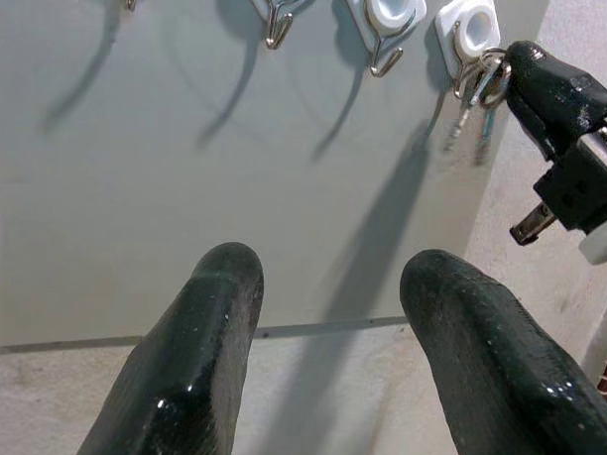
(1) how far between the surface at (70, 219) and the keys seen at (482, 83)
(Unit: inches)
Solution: 8.8 inches
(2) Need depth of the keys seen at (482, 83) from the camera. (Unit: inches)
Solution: 8.7 inches
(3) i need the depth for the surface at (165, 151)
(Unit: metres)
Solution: 0.191 metres
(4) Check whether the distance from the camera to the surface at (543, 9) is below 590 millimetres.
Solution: yes
